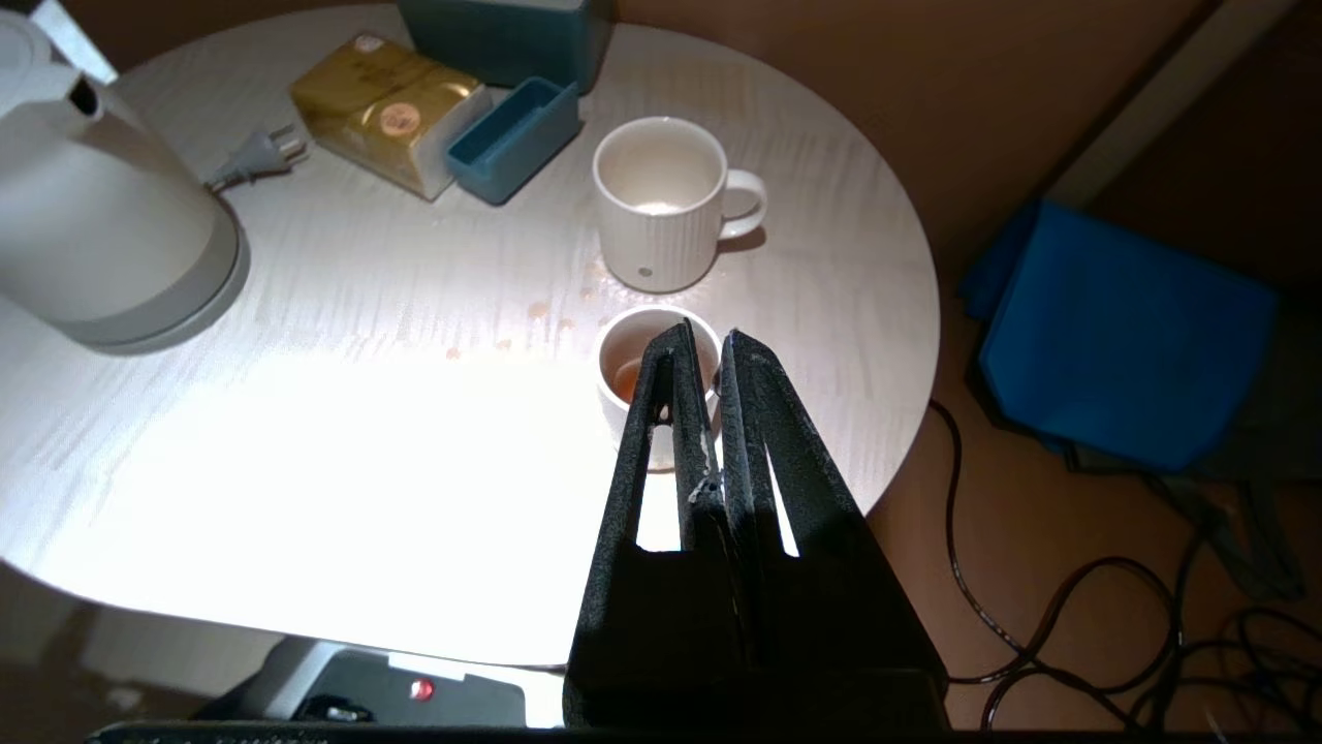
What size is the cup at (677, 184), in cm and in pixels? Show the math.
Physical span ≈ 11.9 cm
Edges: (604, 259), (719, 143)
Span in the image = √((719 - 604)² + (259 - 143)²) = 163 px
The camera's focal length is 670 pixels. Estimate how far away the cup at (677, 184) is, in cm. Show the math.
Depth = focal length × physical span / span in the image = 670 × 11.9 / 163 = 48.9 cm
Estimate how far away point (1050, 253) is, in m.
0.733
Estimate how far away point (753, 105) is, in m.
0.626
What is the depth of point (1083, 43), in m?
0.654
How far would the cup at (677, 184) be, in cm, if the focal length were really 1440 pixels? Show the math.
Depth = focal length × physical span / span in the image = 1440 × 11.9 / 163 = 105.1 cm
